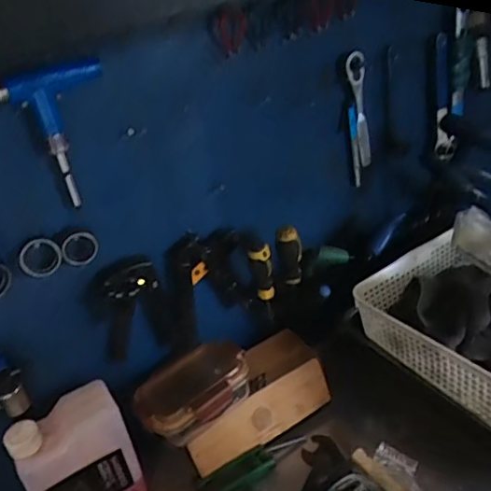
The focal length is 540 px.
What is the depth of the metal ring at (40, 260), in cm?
57.4
